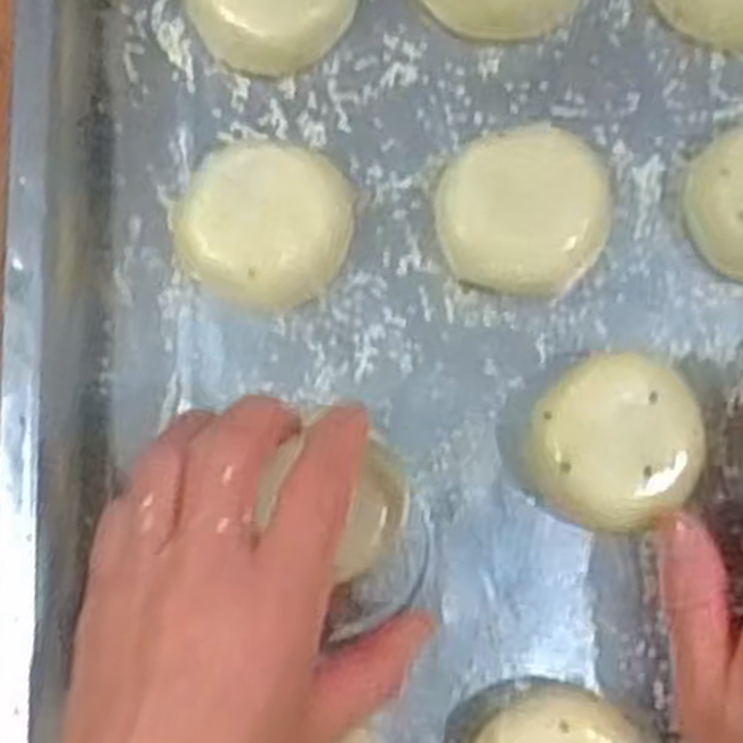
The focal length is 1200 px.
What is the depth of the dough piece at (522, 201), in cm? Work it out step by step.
Endpoints: (432, 206), (612, 206)
True span: about 5.8 cm
Span in the image = 612 - 432 = 180 px
Depth = focal length * true span / span in the image = 1200 * 5.8 / 180 = 38.7 cm
